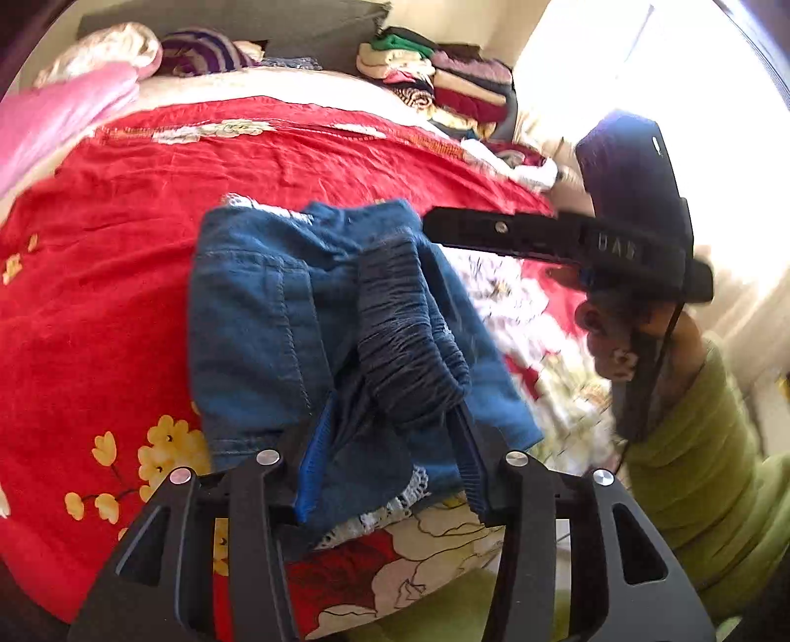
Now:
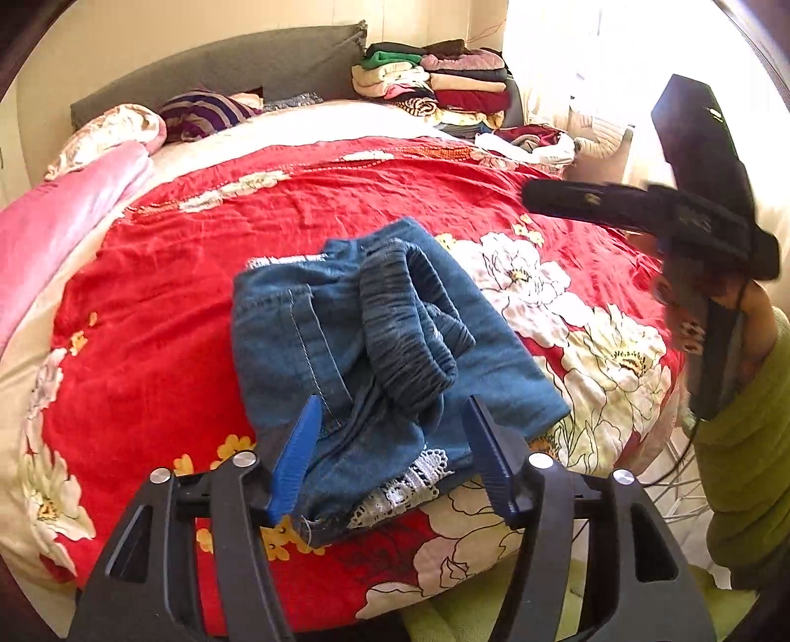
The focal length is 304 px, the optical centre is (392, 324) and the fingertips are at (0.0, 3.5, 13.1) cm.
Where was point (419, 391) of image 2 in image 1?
[423, 402]
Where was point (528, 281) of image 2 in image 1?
[508, 295]
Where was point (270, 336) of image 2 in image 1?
[247, 302]
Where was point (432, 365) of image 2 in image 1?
[440, 368]
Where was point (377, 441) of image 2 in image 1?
[360, 455]
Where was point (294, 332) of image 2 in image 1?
[279, 309]
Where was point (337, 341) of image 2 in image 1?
[328, 330]
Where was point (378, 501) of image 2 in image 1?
[351, 525]
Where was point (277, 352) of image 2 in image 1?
[253, 327]
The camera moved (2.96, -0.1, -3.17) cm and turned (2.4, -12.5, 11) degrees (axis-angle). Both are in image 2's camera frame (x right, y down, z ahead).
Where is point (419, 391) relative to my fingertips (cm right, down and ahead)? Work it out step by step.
In image 1: (423, 402)
Lens distortion: small
With the camera's turn undone = (423, 402) rotated by (-2.4, 12.5, -11) degrees = (510, 406)
Shift in x = 510 - 419 = 91 px
Pixels from centre = 510 - 392 = 118 px
Depth = (focal length × move right - pixels from centre × move ahead) / shift = (304 × 2.96 - 118 × (-3.17)) / 91 = (899.84 - (-374.06)) / 91 = 1273.9 / 91 = 14.0 cm
Right of the camera = (x - centre x) × depth / focal length = (419 - 392) × 14.0 / 304 = 1.2 cm
Down from the camera = (y - centre y) × depth / focal length = (391 - 324) × 14.0 / 304 = 3.1 cm
Offset = (right, down, depth) - fingertips = (1.2, 3.1, 14.0) - (0.0, 3.5, 13.1) = (1.2, -0.4, 0.9) cm
Between the fingers? maybe
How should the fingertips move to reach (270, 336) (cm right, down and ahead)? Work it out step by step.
In image 1: (247, 302)
Lens distortion: too large to triangulate
Depth ≈ 17.2 cm
Right of the camera ≈ -7.3 cm
Down from the camera ≈ 0.7 cm
Offset = (right, down, depth) - fingertips = (-7.3, 0.7, 17.2) - (0.0, 3.5, 13.1) = (-7.3, -2.8, 4.1) cm
Between the fingers? no
